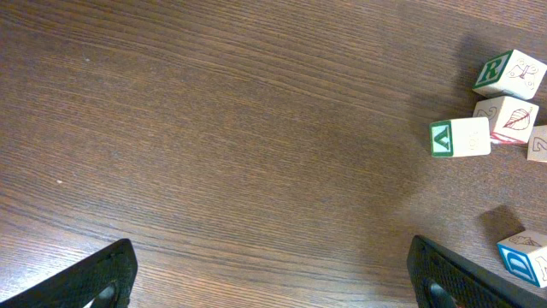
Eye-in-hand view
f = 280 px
Which side of the cube @ [514, 72] are the jaws on in the picture, left or right?
Options: right | left
Answer:
left
Which way must the bee block @ [509, 112] move, left or right in the image, to line up with the gripper?
Options: right | left
Answer:
left
